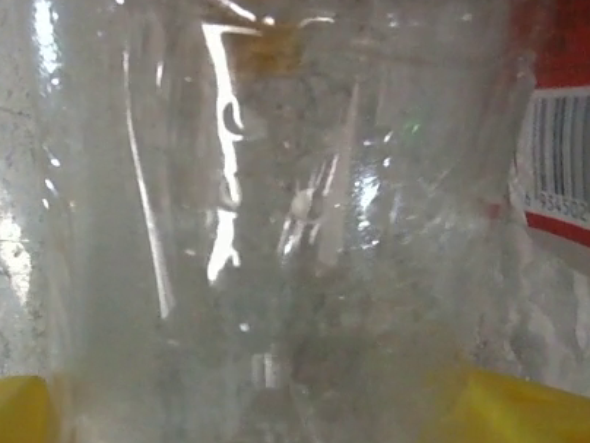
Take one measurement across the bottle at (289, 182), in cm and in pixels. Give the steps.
Real size ≈ 8.5 cm
Edges: (44, 182), (506, 182)
Size in the image = 506 - 44 = 462 px
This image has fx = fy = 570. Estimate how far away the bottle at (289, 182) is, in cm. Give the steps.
Distance from the camera = focal length · real size / size in the image = 570 · 8.5 / 462 = 10.5 cm
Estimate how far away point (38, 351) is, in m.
0.110
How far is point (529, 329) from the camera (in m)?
0.108
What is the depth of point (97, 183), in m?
0.105
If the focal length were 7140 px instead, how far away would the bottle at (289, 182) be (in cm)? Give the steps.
Distance from the camera = focal length · real size / size in the image = 7140 · 8.5 / 462 = 131.4 cm
